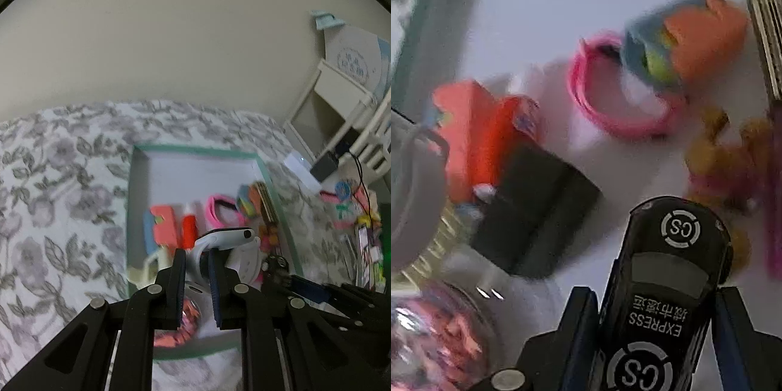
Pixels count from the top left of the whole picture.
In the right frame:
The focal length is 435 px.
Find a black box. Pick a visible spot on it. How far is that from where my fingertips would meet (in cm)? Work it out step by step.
Where the fingertips would meet: at (652, 304), depth ~ 12.9 cm
Black box: at (540, 209), depth ~ 16.5 cm
Ahead = object depth - fingertip depth = 16.5 - 12.9 = 3.6 cm
Right of the fingertips ~ -4.3 cm
Down from the fingertips ~ -2.7 cm
Straight-line distance = sqrt(ahead**2 + right**2 + down**2) = sqrt(3.6**2 + (-4.3)**2 + (-2.7)**2) = 6.2 cm
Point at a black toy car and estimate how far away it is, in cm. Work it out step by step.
Location: (656, 315)
Opposite edges: (604, 297), (706, 330)
Span in the image = sqrt((706 - 604)**2 + (330 - 297)**2) = 107 px
Actual span ~ 3.0 cm
Distance from the camera = focal length * actual span / span in the image = 435 * 3.0 / 107 = 12.2 cm
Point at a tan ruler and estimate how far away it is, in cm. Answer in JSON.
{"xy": [778, 40], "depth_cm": 20.5}
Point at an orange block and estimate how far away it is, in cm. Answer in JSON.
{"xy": [473, 132], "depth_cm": 20.7}
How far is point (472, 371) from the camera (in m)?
0.17
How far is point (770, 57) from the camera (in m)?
0.20
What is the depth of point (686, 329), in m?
0.11
